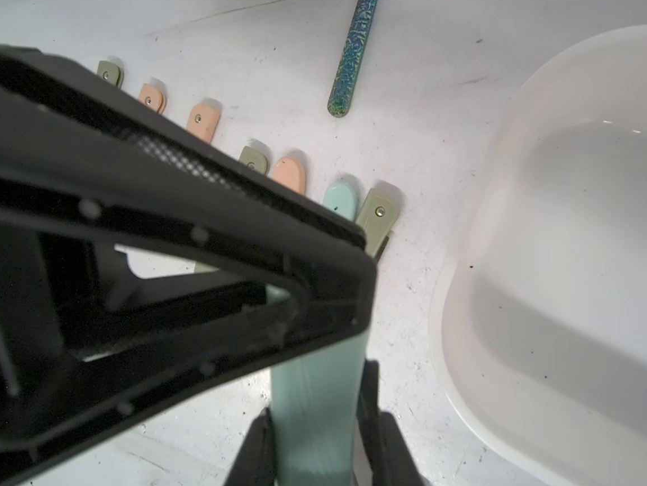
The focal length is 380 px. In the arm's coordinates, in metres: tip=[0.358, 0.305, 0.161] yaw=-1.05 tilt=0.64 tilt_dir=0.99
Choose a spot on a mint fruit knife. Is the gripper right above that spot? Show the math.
Mint fruit knife: pixel (311, 446)
Where the gripper would land: (325, 438)
Gap right in the image ≈ 0.000 m
Gap up in the image ≈ 0.001 m
Image right, in the arm's axes = (cos(yaw), sin(yaw)) = (cos(-1.05), sin(-1.05)) = (0.498, -0.867)
Image up, in the arm's axes = (-sin(yaw), cos(yaw)) = (0.867, 0.498)
Move = gap right * image right + gap up * image up = 0.000 * (0.498, -0.867) + 0.001 * (0.867, 0.498) = (0.001, 0.000) m
Goal = tip + move = (0.358, 0.305) + (0.001, 0.000) = (0.359, 0.305) m
Length of the move = sqrt(0.001^2 + 0.000^2) = 0.001 m
Lined up (within 0.02 m)? 0.001 < 0.02, so yes
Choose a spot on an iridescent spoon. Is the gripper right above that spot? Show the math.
Iridescent spoon: pixel (367, 7)
Where the gripper would land: (325, 438)
Gap right in the image ≈ -0.018 m (measured in the arm's xy plane; from this camera angle, the point appears right of the landing spot)
Gap up in the image ≈ 0.194 m
Image right, in the arm's axes = (cos(yaw), sin(yaw)) = (cos(-1.05), sin(-1.05)) = (0.498, -0.867)
Image up, in the arm's axes = (-sin(yaw), cos(yaw)) = (0.867, 0.498)
Move = gap right * image right + gap up * image up = -0.018 * (0.498, -0.867) + 0.194 * (0.867, 0.498) = (0.159, 0.112) m
Goal = tip + move = (0.358, 0.305) + (0.159, 0.112) = (0.517, 0.417) m
Length of the move = sqrt(0.159^2 + 0.112^2) = 0.194 m
Lined up (within 0.02 m)? 0.194 >= 0.02, so no
